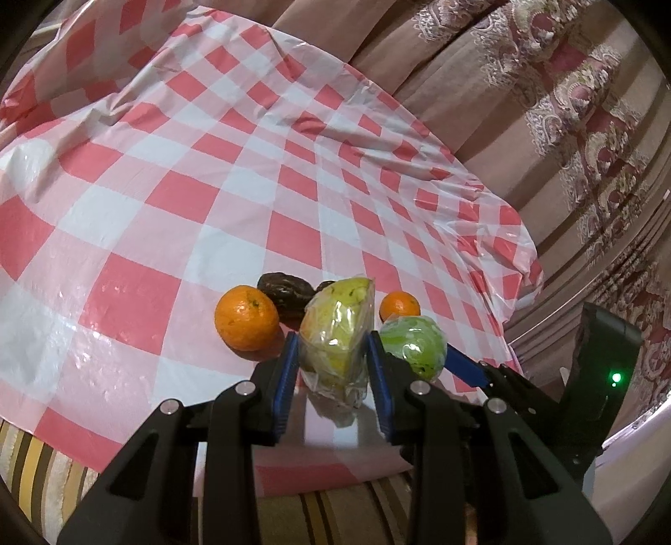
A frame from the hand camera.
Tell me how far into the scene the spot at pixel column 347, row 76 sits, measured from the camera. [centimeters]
~44.0 cm

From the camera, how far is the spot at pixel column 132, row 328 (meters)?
~0.110 m

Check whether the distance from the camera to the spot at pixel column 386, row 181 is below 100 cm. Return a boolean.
true

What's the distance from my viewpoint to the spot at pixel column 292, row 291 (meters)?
~0.162 m

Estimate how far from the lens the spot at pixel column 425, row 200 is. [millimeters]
~583 mm

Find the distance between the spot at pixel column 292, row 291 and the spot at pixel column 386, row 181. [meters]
~0.462 m

